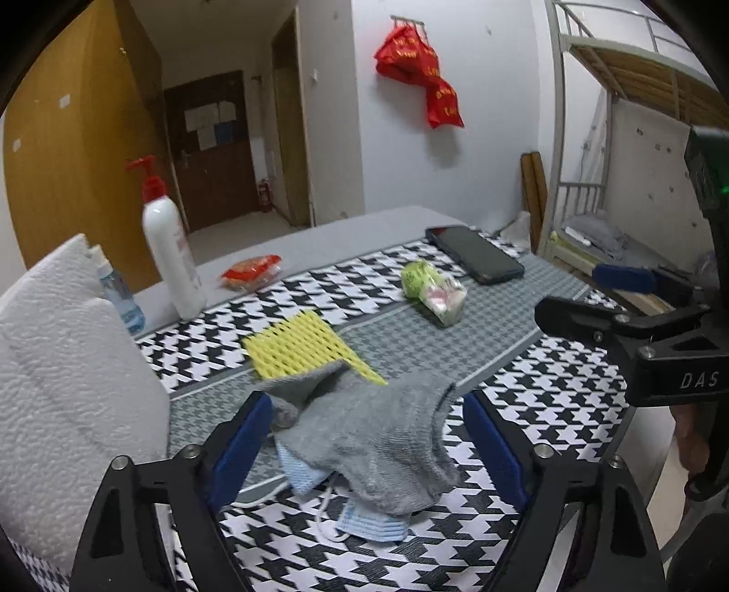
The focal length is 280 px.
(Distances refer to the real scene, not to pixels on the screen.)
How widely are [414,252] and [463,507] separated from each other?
0.327 meters

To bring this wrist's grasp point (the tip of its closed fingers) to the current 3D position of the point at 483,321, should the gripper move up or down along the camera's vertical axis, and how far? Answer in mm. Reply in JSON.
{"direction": "up", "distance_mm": 31}

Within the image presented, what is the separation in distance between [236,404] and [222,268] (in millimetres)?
269

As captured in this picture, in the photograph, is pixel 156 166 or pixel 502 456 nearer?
pixel 502 456

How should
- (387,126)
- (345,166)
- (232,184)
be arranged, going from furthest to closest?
(232,184) → (345,166) → (387,126)

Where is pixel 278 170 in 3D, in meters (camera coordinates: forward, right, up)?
(2.580, -0.933, 1.558)

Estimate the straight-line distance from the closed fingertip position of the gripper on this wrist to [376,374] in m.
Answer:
0.076

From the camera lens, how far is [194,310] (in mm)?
288

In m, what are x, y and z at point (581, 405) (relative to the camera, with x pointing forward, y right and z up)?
(0.170, 0.174, -0.071)

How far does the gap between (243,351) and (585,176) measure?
92.18 inches

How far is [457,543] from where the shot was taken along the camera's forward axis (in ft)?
0.368

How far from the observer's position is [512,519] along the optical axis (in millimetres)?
116

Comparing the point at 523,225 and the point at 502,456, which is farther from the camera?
the point at 523,225

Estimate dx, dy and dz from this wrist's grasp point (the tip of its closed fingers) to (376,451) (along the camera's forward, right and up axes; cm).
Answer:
(-0.5, 0.5, -3.1)

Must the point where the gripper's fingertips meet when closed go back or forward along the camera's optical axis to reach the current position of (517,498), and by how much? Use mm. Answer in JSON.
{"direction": "back", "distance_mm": 73}

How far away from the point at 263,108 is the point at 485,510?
366.1 cm

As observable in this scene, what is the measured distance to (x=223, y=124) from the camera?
100.07 inches

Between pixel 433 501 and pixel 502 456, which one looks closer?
pixel 502 456

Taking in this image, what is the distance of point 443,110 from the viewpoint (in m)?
1.096

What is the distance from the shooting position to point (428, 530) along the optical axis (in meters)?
0.121

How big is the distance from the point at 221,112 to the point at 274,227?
179.5 cm

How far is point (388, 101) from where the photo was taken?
1.040 meters

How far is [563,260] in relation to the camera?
1.095 meters

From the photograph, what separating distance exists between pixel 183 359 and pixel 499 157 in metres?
2.033

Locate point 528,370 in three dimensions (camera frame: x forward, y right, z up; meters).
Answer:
(0.207, 0.137, -0.045)

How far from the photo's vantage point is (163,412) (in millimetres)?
173

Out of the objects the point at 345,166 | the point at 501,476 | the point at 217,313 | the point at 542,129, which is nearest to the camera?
the point at 501,476
